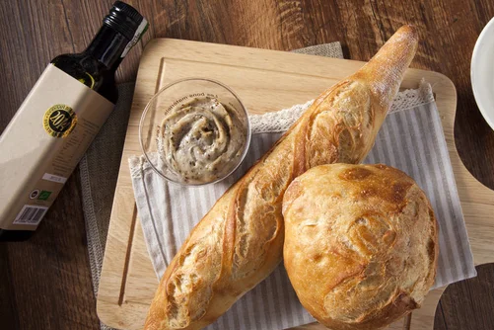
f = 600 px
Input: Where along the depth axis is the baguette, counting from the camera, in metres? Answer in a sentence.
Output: The camera is separated from the baguette by 0.52 m.
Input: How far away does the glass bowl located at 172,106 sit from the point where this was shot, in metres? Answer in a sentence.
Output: Looking through the camera, the glass bowl located at 172,106 is about 0.56 m away.
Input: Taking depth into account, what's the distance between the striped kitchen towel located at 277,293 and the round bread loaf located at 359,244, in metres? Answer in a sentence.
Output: Measured in 3D, the distance from the striped kitchen towel located at 277,293 to the round bread loaf located at 359,244 is 0.14 m.
